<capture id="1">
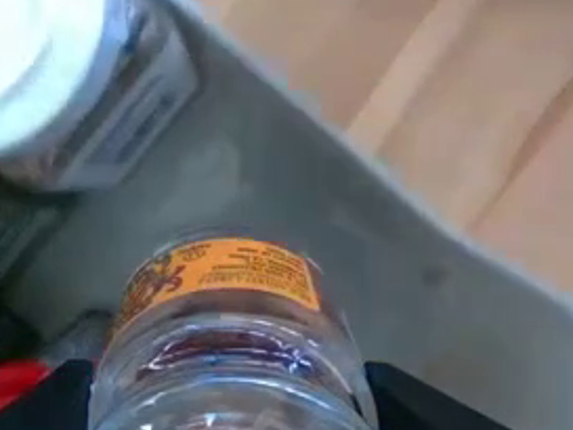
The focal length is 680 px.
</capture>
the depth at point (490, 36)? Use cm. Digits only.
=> 20.6
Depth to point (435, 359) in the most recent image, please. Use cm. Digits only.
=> 20.9
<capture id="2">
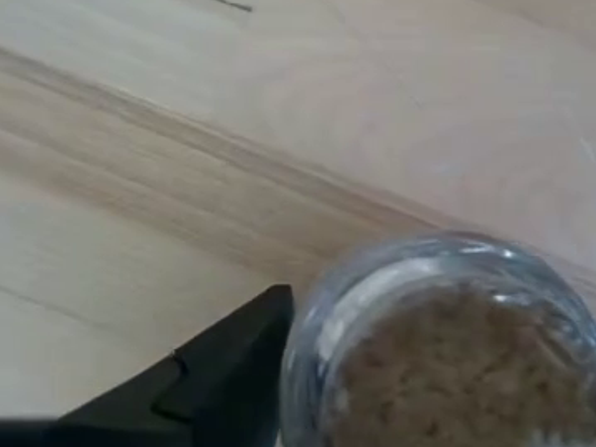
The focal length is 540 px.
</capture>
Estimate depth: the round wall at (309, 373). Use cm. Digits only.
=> 7.4
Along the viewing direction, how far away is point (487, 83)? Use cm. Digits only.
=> 11.1
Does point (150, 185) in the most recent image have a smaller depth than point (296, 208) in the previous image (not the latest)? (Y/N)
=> Y.
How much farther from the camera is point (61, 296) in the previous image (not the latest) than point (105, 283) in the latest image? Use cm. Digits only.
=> 8.3
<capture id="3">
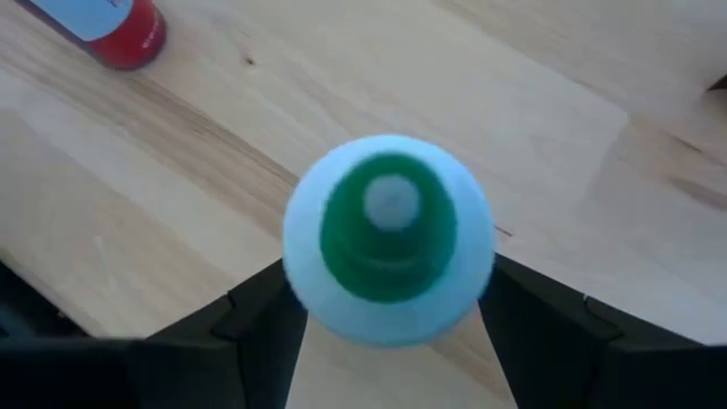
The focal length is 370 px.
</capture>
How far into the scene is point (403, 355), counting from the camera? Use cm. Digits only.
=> 13.5
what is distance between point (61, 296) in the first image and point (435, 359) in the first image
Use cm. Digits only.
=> 11.3
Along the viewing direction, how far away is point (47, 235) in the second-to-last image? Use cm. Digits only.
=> 11.7
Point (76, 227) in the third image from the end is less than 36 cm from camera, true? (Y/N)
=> Y.
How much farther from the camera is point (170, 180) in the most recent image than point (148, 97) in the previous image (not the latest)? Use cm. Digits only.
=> 3.6
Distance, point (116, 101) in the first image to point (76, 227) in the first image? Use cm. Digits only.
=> 8.7
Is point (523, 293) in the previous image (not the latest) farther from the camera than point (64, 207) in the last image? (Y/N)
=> N.
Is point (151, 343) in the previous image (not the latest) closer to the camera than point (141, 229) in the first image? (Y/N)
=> Y.
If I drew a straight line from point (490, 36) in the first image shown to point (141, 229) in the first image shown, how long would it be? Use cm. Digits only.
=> 11.2
